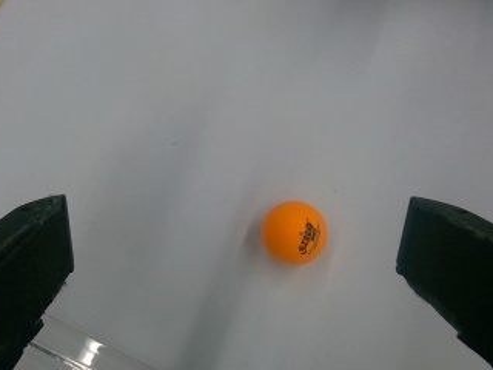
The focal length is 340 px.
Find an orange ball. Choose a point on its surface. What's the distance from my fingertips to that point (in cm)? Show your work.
Where the fingertips would meet: pixel (233, 207), depth ≈ 11.4 cm
Orange ball: pixel (295, 230), depth ≈ 19.7 cm
Ahead = object depth − fingertip depth = 19.7 − 11.4 = 8.3 cm
Right of the fingertips ≈ 4.3 cm
Down from the fingertips ≈ 1.9 cm
Straight-line distance = √(ahead² + right² + down²) = √(8.3² + 4.3² + 1.9²) = 9.5 cm
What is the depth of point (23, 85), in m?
0.32
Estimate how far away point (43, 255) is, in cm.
7.2
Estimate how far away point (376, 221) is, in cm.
23.0
